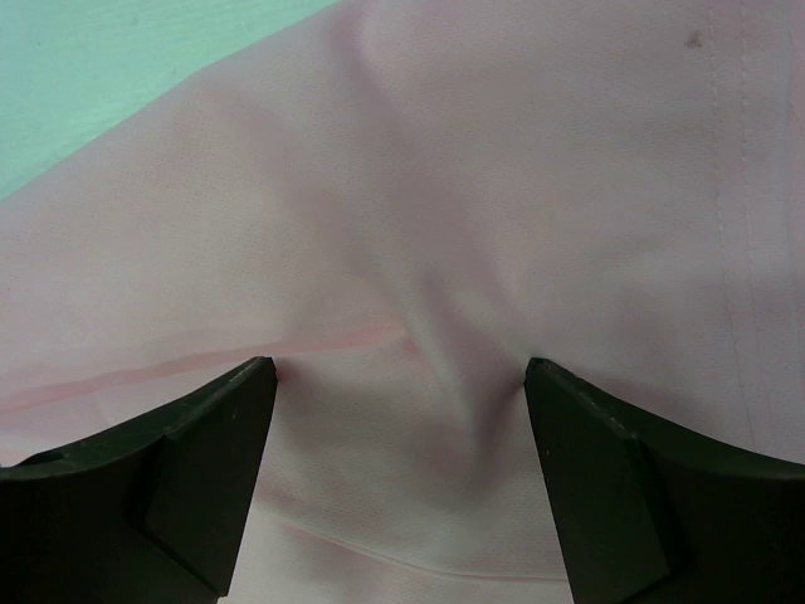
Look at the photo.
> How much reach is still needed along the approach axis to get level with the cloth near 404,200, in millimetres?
32 millimetres
